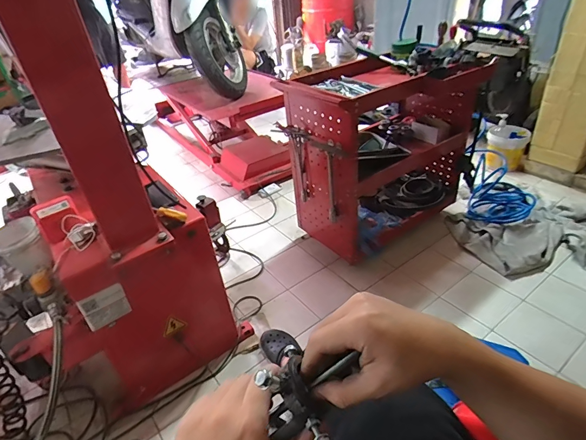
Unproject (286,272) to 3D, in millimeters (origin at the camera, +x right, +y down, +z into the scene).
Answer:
(-29, 226, 1581)

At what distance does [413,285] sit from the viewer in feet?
4.767

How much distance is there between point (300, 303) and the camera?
1.435 meters

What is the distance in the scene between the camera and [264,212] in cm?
203.6

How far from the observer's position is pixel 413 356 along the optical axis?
0.890 ft

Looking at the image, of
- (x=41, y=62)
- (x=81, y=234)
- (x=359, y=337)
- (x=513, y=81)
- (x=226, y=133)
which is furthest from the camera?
(x=226, y=133)

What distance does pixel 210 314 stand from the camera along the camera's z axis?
1.193 metres

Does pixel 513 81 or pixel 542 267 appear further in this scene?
pixel 513 81

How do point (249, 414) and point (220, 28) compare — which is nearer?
point (249, 414)

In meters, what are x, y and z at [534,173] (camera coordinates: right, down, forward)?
(1.504, -0.288, 2.297)

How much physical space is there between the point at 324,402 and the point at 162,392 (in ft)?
3.493

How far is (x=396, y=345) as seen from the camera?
0.269 m

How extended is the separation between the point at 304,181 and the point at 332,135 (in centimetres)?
31.3

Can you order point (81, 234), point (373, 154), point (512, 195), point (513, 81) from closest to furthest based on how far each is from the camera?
1. point (81, 234)
2. point (373, 154)
3. point (512, 195)
4. point (513, 81)

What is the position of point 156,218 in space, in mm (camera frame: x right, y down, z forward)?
(-353, -5, 956)

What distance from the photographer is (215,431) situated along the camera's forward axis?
0.894 ft

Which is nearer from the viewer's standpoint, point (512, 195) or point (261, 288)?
point (261, 288)

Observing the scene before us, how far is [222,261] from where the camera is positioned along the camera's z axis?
1678mm

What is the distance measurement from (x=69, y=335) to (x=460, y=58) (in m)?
1.514

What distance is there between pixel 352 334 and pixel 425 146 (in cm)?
167.0

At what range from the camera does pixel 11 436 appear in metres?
1.064

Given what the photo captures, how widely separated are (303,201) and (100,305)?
0.898 m

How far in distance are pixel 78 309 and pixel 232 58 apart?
1.515 m
